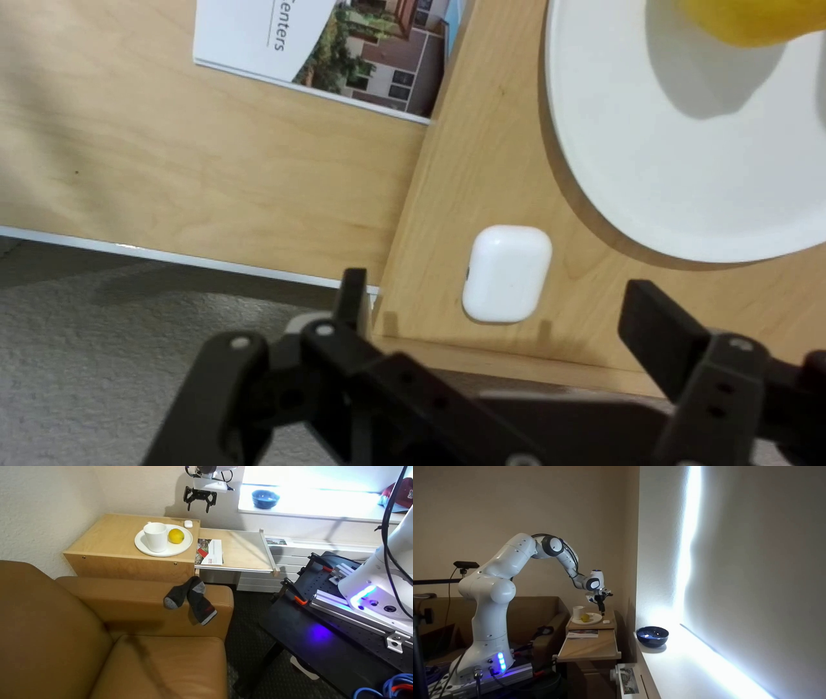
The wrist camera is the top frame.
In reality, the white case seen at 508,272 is 4.3 cm wide.
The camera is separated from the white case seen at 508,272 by 25.6 cm.
